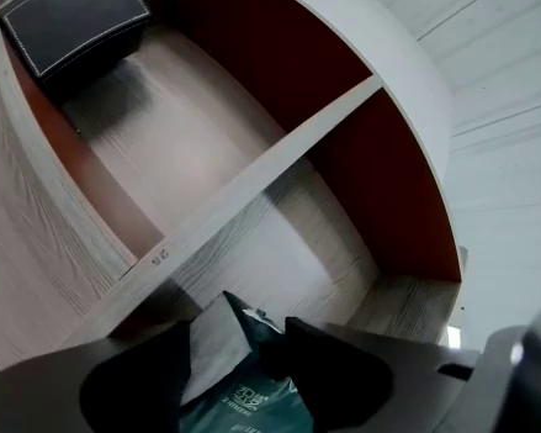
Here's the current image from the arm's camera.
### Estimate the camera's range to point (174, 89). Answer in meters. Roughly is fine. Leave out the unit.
0.19

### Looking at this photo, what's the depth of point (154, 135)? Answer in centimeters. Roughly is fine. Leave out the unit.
17

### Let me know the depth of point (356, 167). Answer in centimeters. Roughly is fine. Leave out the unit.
20

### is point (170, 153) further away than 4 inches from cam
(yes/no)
Yes

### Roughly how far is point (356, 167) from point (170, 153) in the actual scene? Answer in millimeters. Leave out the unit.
205

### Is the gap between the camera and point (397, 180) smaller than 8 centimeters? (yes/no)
No

